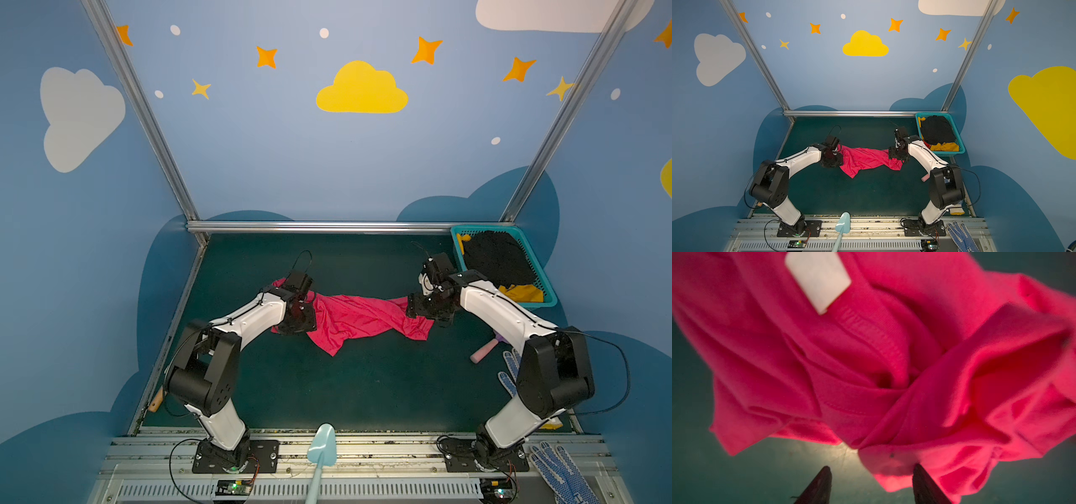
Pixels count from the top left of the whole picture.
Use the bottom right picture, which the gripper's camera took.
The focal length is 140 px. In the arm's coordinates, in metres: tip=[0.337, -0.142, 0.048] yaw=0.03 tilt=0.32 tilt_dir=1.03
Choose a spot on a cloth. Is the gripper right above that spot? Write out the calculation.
Cloth: at (890, 461)
Where the gripper would land: (870, 470)
Gap right in the picture ≈ 0.011 m
Gap up in the picture ≈ 0.011 m
Picture right, in the arm's axes = (cos(yaw), sin(yaw)) = (cos(0.03), sin(0.03)) = (1.000, 0.030)
Picture up, in the arm's axes = (-sin(yaw), cos(yaw)) = (-0.030, 1.000)
Move = gap right × picture right + gap up × picture up = 0.011 × (1.000, 0.030) + 0.011 × (-0.030, 1.000) = (0.011, 0.011) m
Goal = tip + move = (0.337, -0.142) + (0.011, 0.011) = (0.348, -0.131) m
Distance to move = √(0.011² + 0.011²) = 0.016 m
Lined up (within 0.02 m)? 0.016 < 0.02, so yes
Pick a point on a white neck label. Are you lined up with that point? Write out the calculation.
White neck label: at (818, 280)
Where the gripper would land: (870, 470)
Gap right in the picture ≈ -0.026 m
Gap up in the picture ≈ 0.104 m
Picture right, in the arm's axes = (cos(yaw), sin(yaw)) = (cos(0.03), sin(0.03)) = (1.000, 0.030)
Picture up, in the arm's axes = (-sin(yaw), cos(yaw)) = (-0.030, 1.000)
Move = gap right × picture right + gap up × picture up = -0.026 × (1.000, 0.030) + 0.104 × (-0.030, 1.000) = (-0.029, 0.103) m
Goal = tip + move = (0.337, -0.142) + (-0.029, 0.103) = (0.308, -0.039) m
Distance to move = √((-0.029)² + 0.103²) = 0.107 m
Lined up (within 0.02 m)? 0.107 ≥ 0.02, so no
